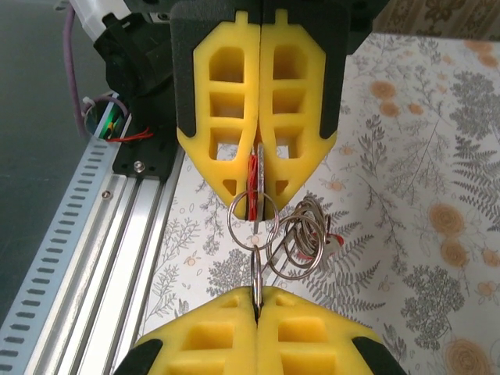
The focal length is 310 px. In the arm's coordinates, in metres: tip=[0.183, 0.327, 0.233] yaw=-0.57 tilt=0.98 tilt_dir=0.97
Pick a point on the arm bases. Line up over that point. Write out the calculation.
Arm bases: at (117, 234)
Spot straight below the gripper: (245, 347)
Gap right in the image: about -0.142 m
Gap up in the image: about 0.114 m
Image right, in the arm's axes = (cos(yaw), sin(yaw)) = (cos(-0.57), sin(-0.57)) = (0.842, -0.540)
Image up, in the arm's axes = (-sin(yaw), cos(yaw)) = (0.540, 0.842)
Move = gap right * image right + gap up * image up = -0.142 * (0.842, -0.540) + 0.114 * (0.540, 0.842) = (-0.058, 0.173) m
New position = tip + move = (0.183, 0.327) + (-0.058, 0.173) = (0.125, 0.500) m
Length of the move = sqrt((-0.058)^2 + 0.173^2) = 0.182 m
Lined up already (within 0.02 m)? 0.182 >= 0.02, so no
